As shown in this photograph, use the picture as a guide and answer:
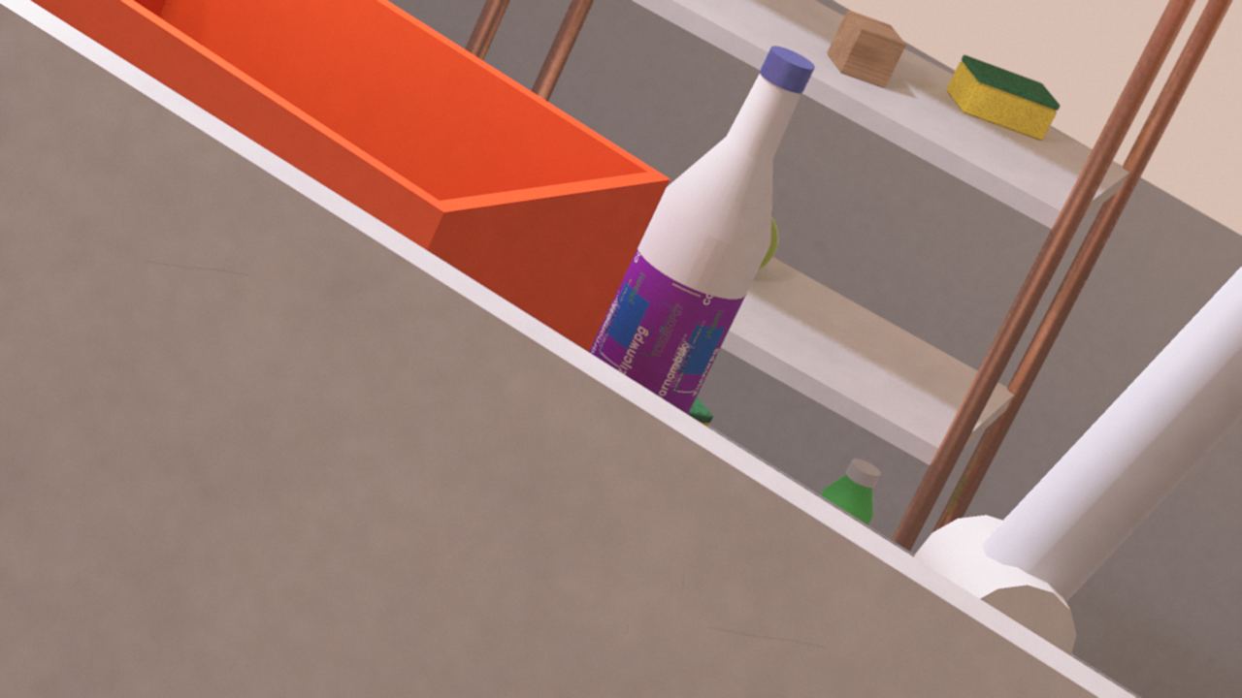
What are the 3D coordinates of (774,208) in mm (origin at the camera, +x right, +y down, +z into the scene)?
(230, -210, 5354)

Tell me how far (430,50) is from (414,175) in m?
0.079

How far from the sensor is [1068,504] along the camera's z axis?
6.589 feet

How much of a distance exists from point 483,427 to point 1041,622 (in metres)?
0.714

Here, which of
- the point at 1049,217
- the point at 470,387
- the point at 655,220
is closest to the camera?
the point at 470,387

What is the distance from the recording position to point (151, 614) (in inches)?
57.15

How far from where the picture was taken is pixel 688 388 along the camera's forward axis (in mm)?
2254

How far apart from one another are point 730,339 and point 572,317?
104.6 cm

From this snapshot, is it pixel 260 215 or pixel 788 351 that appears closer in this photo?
pixel 260 215

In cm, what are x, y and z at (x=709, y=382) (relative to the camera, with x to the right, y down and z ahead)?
(11.3, 4.3, 456.1)

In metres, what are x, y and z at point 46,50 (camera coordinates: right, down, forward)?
(-0.231, -0.120, 1.436)

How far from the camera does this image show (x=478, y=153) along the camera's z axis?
7.239 ft

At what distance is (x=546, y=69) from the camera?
11.348 feet

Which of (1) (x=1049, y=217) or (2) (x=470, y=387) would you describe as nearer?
(2) (x=470, y=387)

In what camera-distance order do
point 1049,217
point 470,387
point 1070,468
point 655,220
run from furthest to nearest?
point 1049,217 > point 655,220 > point 1070,468 > point 470,387

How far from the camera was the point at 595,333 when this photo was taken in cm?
218.9

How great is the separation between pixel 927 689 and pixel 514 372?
7.85 inches

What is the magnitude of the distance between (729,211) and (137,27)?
40.2cm

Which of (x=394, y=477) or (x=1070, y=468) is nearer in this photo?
(x=394, y=477)

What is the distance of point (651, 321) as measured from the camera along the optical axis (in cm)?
222.9

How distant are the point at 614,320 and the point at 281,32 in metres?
0.280

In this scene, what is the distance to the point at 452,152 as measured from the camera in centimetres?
221.6

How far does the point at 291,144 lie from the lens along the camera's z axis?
1973mm
